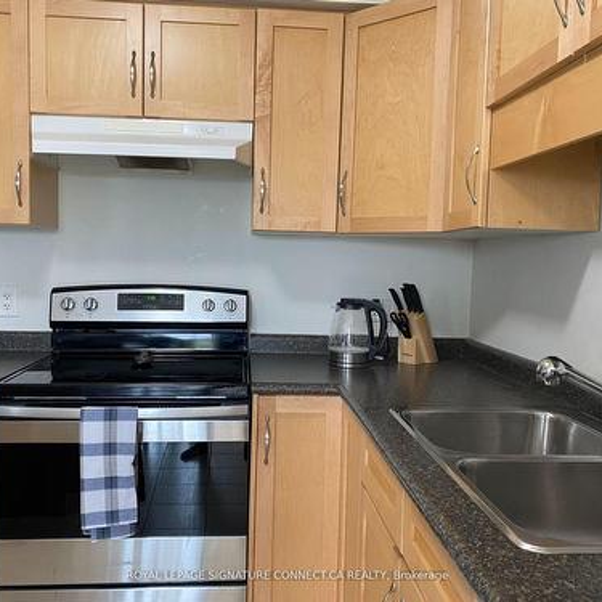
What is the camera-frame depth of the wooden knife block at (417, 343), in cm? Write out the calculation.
Edges: (416, 312), (416, 365)
True span parallel to the image plane ~ 20.4 cm
Span in pixels = 365 - 312 = 53 px
Focal length ~ 570 px
Distance from the camera = focal length * true span / span in pixels = 570 * 20.4 / 53 = 219.4 cm
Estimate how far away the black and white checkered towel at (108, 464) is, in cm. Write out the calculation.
Edges: (109, 407), (108, 538)
True span parallel to the image plane ~ 38.3 cm
Span in pixels = sqrt((109 - 108)**2 + (538 - 407)**2) = 131 px
Distance from the camera = focal length * true span / span in pixels = 570 * 38.3 / 131 = 166.6 cm
